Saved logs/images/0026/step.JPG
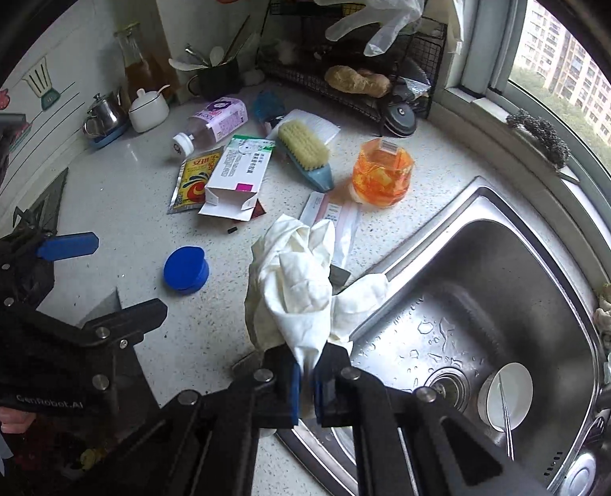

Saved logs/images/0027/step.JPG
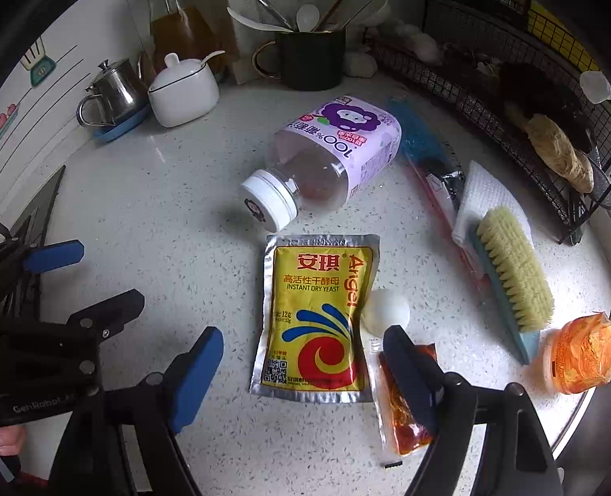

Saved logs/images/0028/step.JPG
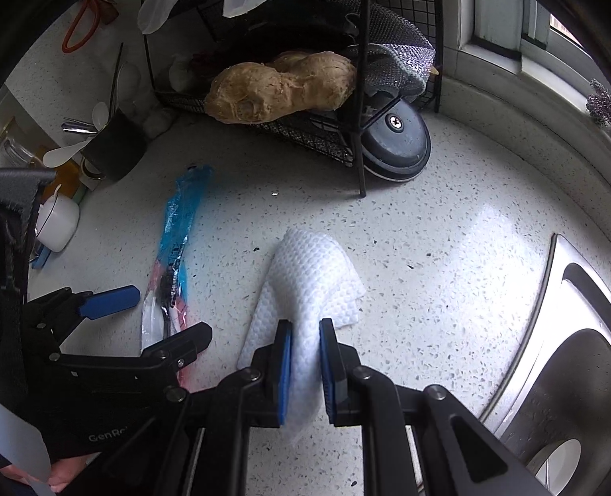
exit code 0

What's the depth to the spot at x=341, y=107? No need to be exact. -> It's 129 mm away.
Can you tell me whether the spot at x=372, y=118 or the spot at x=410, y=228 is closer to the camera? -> The spot at x=372, y=118 is closer.
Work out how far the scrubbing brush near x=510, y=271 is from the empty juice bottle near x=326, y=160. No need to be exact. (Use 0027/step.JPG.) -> I'd say 132 mm.
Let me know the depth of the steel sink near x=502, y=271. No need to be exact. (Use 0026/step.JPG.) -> The camera is 285 mm from the steel sink near x=502, y=271.
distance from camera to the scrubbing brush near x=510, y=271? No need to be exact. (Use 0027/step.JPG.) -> Estimated at 110 mm.
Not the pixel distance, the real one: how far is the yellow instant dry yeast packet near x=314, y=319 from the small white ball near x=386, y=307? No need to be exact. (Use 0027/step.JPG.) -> Roughly 40 mm.
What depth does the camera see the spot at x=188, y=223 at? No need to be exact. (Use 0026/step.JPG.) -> The spot at x=188, y=223 sits about 251 mm away.
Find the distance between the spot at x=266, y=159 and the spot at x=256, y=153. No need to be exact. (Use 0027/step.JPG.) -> 15 mm or so.
